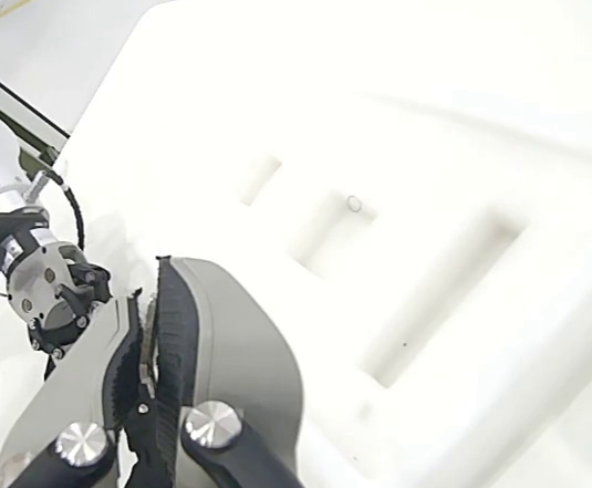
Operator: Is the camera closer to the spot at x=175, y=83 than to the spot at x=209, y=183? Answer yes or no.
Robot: No.
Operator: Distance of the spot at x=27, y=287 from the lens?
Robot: 0.403 metres from the camera.
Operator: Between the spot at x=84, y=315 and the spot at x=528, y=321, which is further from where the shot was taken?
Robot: Farther: the spot at x=84, y=315
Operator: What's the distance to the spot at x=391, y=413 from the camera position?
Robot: Estimated at 0.260 metres.
